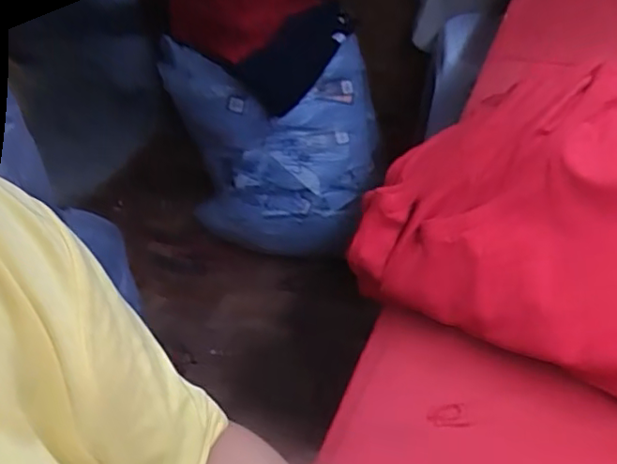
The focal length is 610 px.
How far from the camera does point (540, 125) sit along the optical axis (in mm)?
552

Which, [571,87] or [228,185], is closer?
[571,87]

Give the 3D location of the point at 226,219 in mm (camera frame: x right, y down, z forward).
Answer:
(-237, -37, 1775)

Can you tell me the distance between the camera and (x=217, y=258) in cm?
174.0

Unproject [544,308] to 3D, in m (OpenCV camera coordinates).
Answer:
(0.190, 0.062, 0.496)

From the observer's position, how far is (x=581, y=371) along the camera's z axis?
0.489m

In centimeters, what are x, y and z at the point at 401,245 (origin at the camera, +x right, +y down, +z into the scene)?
(8.4, 1.2, 55.1)

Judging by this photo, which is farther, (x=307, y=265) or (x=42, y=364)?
(x=307, y=265)

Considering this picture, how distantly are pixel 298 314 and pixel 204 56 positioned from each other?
2.346ft

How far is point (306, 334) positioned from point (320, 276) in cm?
18.5

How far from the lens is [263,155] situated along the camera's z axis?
1612 millimetres

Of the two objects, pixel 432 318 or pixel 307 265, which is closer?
pixel 432 318

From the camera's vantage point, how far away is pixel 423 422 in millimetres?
497

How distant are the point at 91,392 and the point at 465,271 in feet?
1.123

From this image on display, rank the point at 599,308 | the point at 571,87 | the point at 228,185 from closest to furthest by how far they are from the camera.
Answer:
the point at 599,308 < the point at 571,87 < the point at 228,185

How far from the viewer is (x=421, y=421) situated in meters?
0.497

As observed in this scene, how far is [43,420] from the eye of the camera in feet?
0.822

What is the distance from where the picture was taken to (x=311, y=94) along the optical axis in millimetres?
1558

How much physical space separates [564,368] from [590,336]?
0.036 m

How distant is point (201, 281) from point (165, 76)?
0.563 metres

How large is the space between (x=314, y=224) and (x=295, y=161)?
19.8 centimetres

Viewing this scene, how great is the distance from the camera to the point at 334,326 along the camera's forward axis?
1.686m

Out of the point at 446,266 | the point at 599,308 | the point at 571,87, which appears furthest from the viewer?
the point at 571,87
